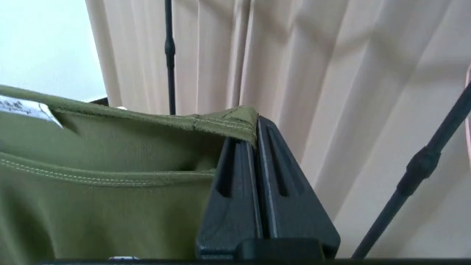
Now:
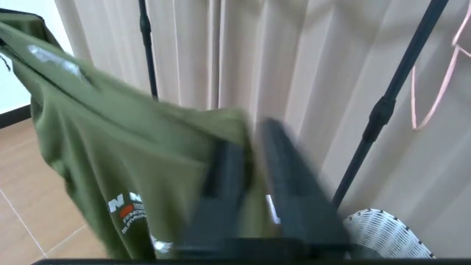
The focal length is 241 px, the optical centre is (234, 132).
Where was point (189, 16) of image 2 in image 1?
[214, 41]
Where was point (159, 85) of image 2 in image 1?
[178, 105]
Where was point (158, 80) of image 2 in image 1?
[177, 100]
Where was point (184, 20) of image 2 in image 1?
[208, 44]
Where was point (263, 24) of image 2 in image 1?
[288, 53]
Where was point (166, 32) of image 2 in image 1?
[190, 54]
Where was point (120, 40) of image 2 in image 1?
[144, 59]
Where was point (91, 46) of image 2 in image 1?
[116, 61]
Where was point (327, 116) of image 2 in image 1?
[351, 153]
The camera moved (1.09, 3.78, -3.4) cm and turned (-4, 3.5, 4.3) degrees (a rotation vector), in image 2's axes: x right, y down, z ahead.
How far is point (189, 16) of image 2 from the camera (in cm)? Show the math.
Same point in image 1: (214, 41)
Lens distortion: small
Without the rotation = (214, 41) rotated by (4, -3.5, -4.3) degrees = (191, 23)
Shift in y = 23 - 16 = 7 px, too small to triangulate
Depth by eye ≈ 78.8 cm
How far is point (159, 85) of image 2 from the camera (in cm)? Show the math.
Same point in image 1: (178, 105)
Lens distortion: small
Without the rotation = (178, 105) rotated by (4, -3.5, -4.3) degrees = (159, 92)
Shift in y = 92 - 85 = 7 px, too small to triangulate
Depth by eye ≈ 109.9 cm
